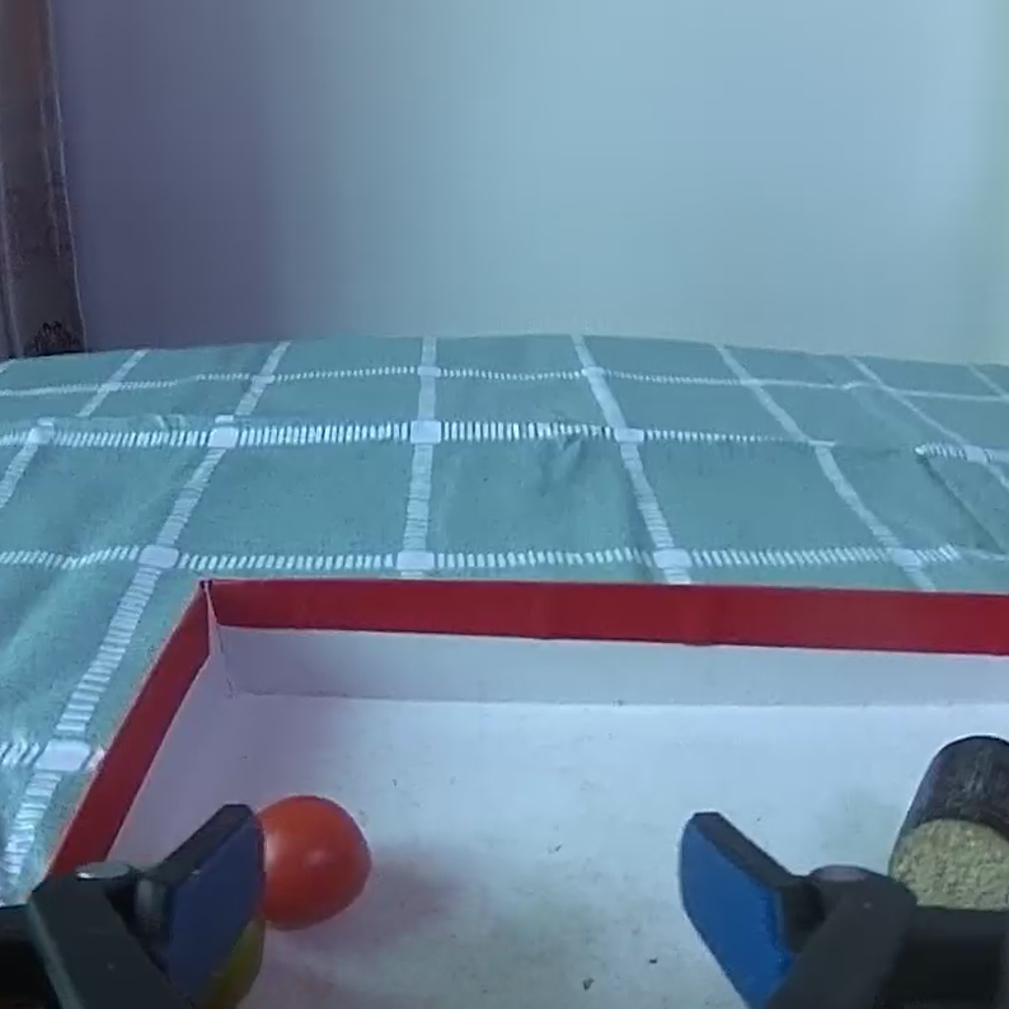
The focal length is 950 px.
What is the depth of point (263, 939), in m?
0.179
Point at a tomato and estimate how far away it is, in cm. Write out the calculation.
Location: (319, 858)
Endpoints: (313, 795), (316, 921)
Size in the image = √((316 − 313)² + (921 − 795)²) = 126 px
Physical size ≈ 2.6 cm
Distance from the camera = focal length × physical size / size in the image = 950 × 2.6 / 126 = 19.6 cm
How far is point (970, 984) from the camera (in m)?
0.084
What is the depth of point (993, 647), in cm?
24.2
